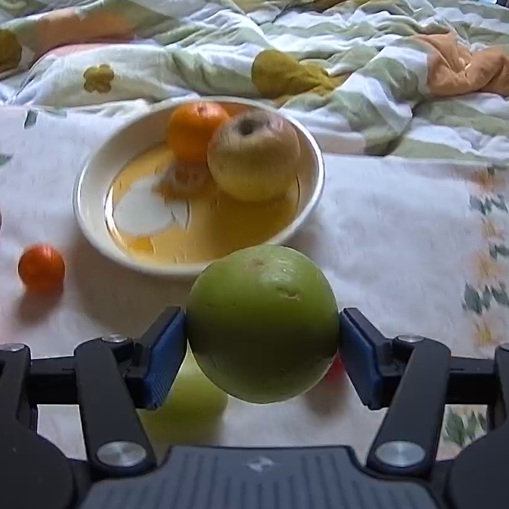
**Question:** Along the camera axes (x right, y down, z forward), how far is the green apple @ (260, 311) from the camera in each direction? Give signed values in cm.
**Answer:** (0.1, 2.7, 11.9)

